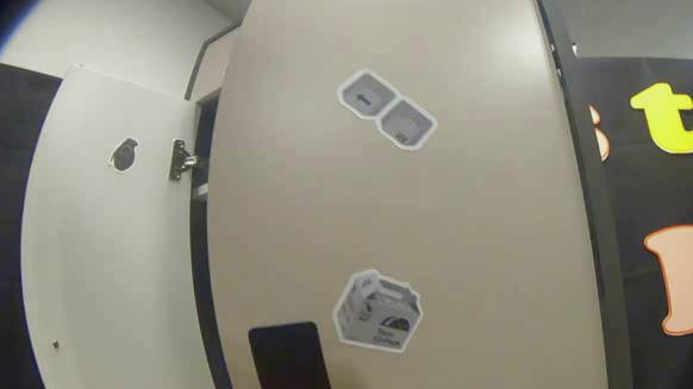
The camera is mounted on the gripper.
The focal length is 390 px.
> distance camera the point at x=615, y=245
21.5 cm
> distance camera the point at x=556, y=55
27.0 cm
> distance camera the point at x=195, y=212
51.9 cm
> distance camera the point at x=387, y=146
27.7 cm
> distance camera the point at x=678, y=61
77.2 cm
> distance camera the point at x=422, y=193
26.3 cm
